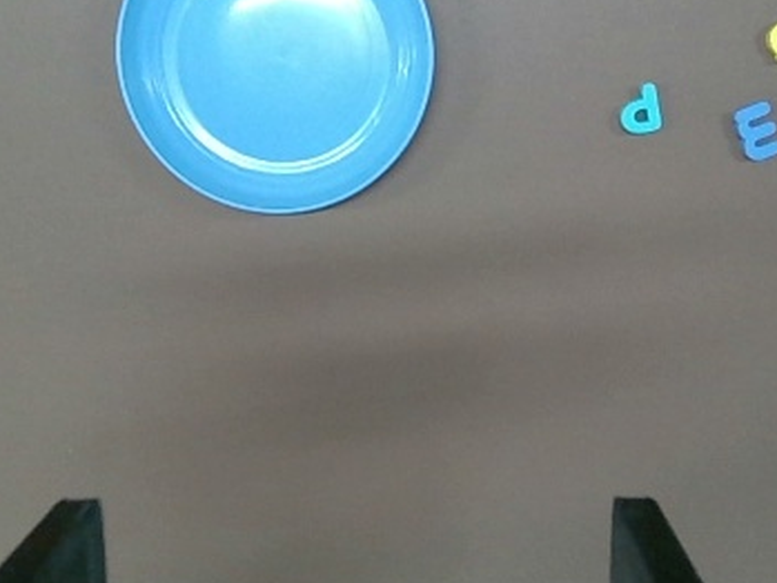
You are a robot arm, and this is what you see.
The arm's lateral step to align the jaws with the blue plate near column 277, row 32 is 0.08 m left.
Along the tool axis, the blue plate sits beyond the tool tip by 0.40 m.
